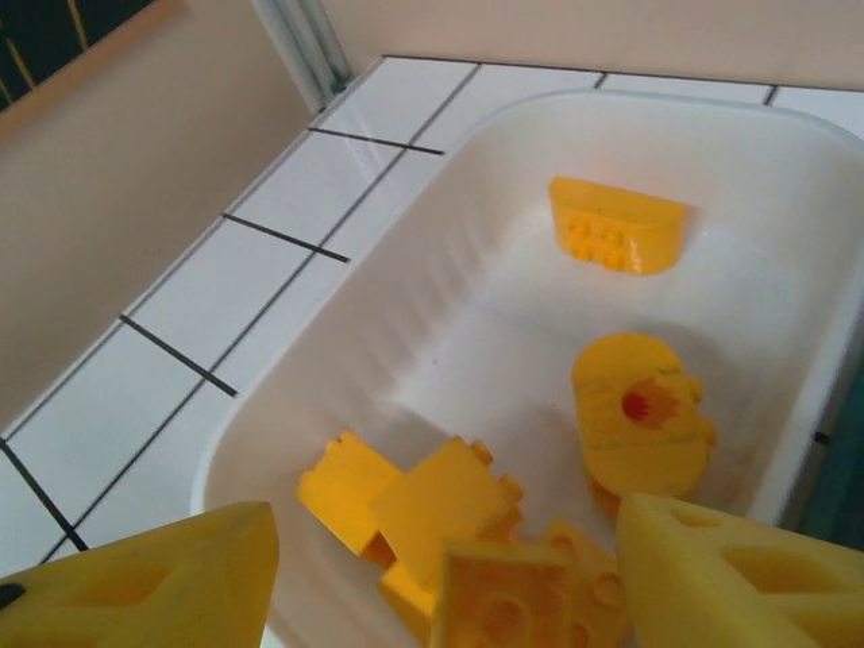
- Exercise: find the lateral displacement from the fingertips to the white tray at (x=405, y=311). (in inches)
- 0.6 in to the left.
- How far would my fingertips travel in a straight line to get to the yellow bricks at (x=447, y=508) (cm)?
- 7.6 cm.
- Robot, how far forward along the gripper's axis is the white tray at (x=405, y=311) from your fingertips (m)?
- 0.155 m.
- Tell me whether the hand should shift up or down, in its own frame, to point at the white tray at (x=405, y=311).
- Down.
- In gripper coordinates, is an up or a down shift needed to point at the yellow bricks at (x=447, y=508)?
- Down.
